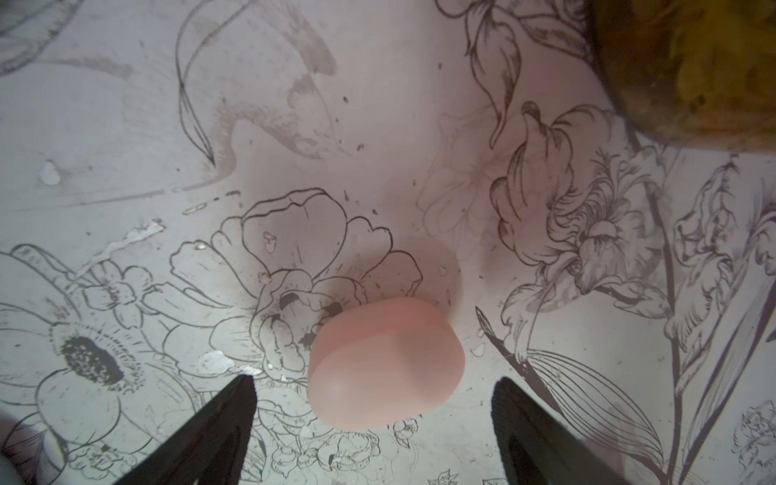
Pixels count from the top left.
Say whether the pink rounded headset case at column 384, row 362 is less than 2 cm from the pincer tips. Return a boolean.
True

